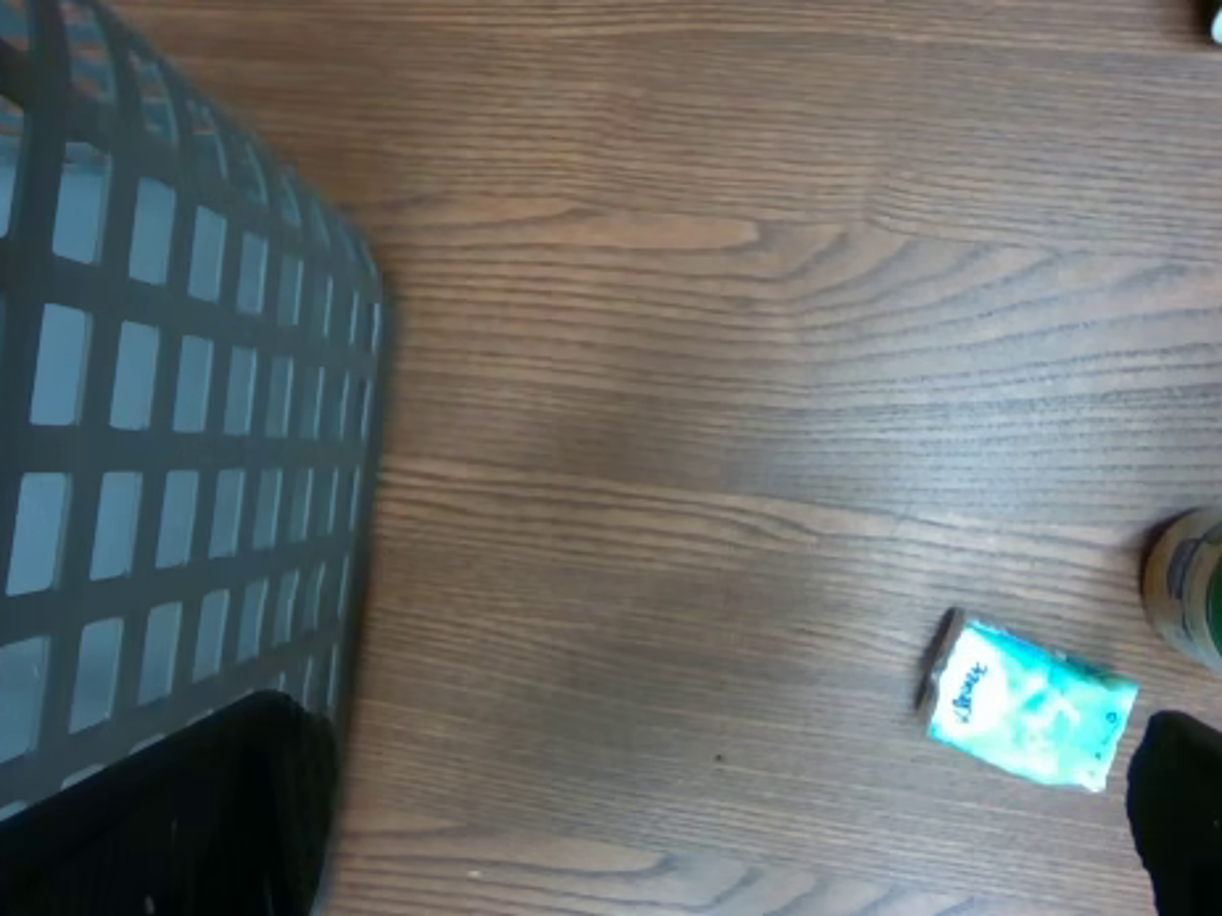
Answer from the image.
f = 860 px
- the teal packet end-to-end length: 0.077 metres
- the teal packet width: 0.050 metres
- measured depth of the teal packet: 0.343 metres
